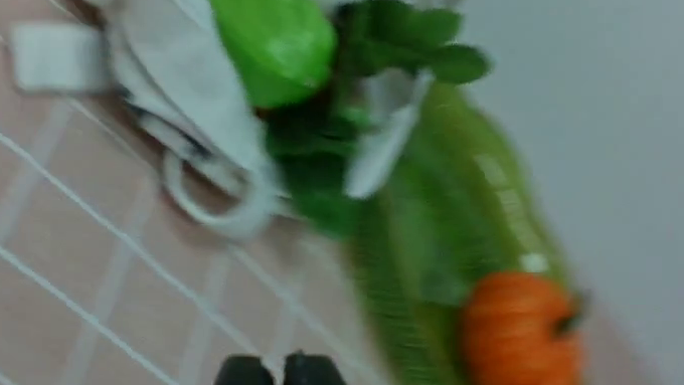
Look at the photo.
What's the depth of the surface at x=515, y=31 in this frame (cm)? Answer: 63.8cm.
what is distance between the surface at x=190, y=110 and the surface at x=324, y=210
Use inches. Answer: 3.3in.
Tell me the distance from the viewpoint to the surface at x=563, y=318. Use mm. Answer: 528mm.
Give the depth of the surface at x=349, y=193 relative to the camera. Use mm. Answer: 379mm.
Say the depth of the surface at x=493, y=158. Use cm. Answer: 59.1cm.
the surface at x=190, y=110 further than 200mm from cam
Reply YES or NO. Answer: YES.
